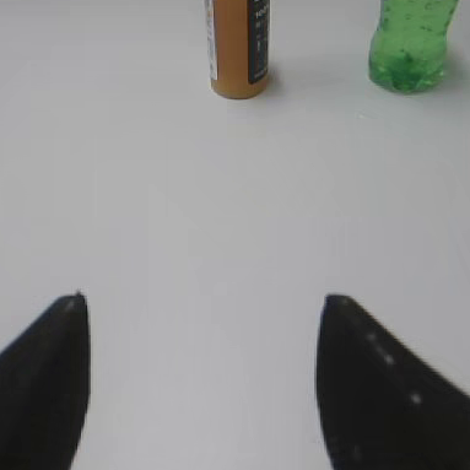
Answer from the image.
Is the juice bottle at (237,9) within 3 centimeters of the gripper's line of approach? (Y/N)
N
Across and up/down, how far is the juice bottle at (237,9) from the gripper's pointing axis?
right by 2.8 centimeters, then up by 3.7 centimeters
